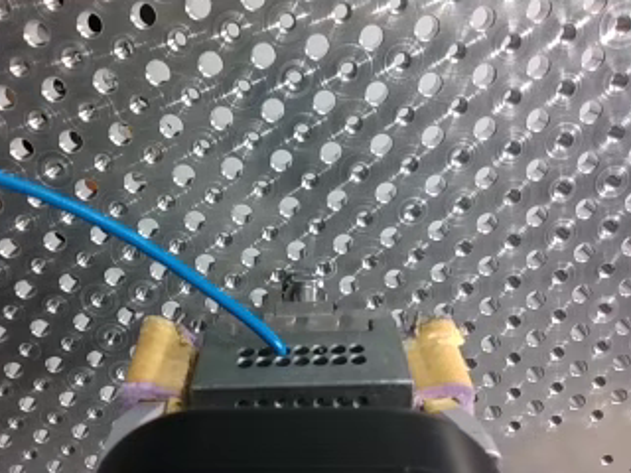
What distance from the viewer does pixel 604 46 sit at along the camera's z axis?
0.225 metres

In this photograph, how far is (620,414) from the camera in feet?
0.968

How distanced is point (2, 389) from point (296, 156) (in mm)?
179

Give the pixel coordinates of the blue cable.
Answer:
[70,202]

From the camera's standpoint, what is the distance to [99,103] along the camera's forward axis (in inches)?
8.79

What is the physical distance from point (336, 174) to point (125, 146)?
83 millimetres

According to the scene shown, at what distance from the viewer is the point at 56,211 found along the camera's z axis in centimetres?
24.0

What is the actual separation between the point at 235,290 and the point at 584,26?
169 millimetres

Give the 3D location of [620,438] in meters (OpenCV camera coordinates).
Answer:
(0.152, 0.101, 0.301)

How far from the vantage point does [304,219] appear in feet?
0.804

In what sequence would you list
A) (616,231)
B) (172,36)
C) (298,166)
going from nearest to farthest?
(172,36)
(298,166)
(616,231)

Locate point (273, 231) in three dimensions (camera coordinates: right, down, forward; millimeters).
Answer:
(-18, -2, 249)

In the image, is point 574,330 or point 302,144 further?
point 574,330

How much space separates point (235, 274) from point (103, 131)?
0.258 ft

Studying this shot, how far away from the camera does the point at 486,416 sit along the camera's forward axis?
0.960 ft

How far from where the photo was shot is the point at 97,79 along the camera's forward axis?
22.0cm

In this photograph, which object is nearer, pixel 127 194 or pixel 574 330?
pixel 127 194

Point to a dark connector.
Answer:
[300,365]

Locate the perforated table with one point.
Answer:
[511, 148]

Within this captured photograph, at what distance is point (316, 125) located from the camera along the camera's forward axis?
23.0 cm
